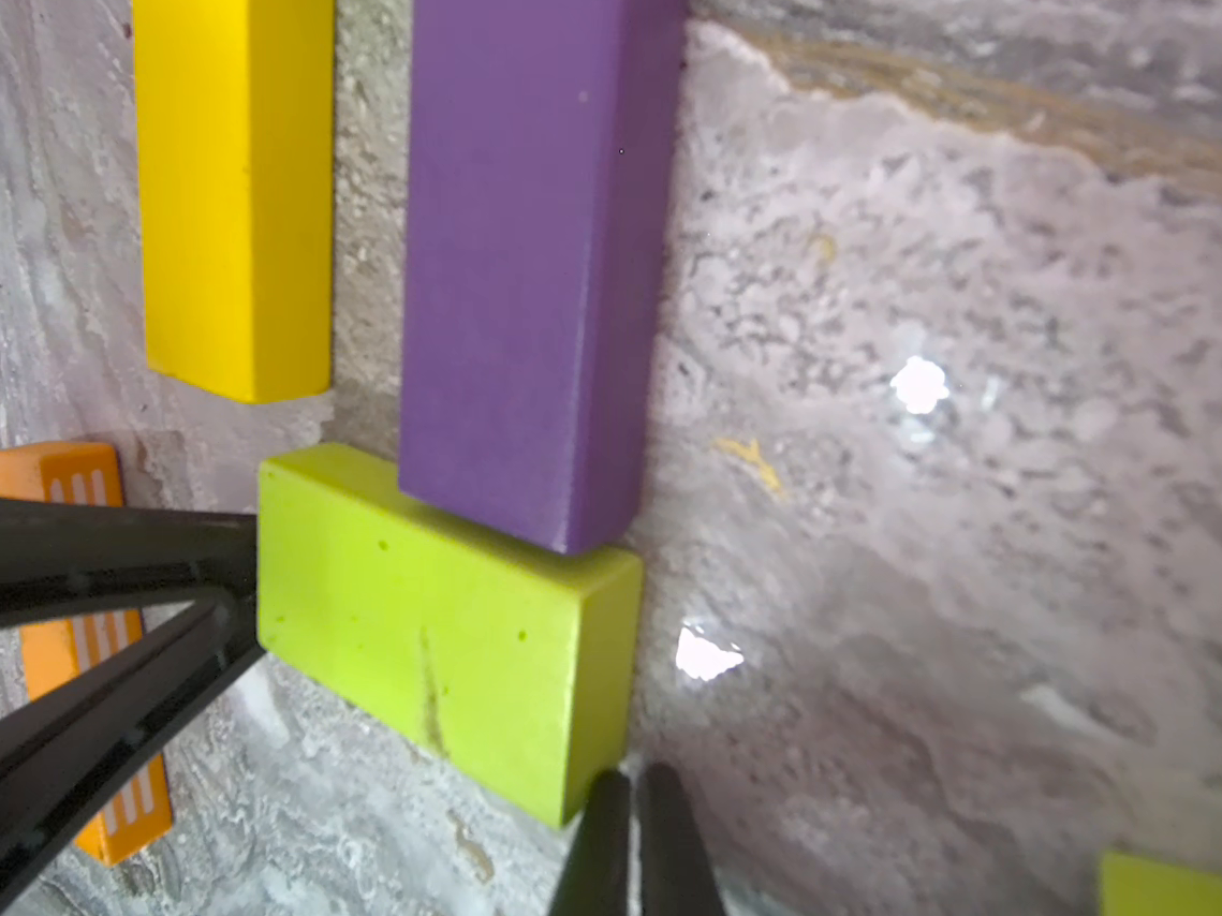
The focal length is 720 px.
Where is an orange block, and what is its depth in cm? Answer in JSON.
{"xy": [64, 469], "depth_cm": 15.4}
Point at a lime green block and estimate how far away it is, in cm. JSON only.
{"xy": [472, 634], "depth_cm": 9.1}
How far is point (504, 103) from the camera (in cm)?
7.8
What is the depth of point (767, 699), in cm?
8.8
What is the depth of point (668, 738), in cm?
9.6
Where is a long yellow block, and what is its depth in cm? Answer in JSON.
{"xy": [230, 3], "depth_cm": 9.9}
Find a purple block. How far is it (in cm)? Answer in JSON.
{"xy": [544, 21], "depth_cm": 7.4}
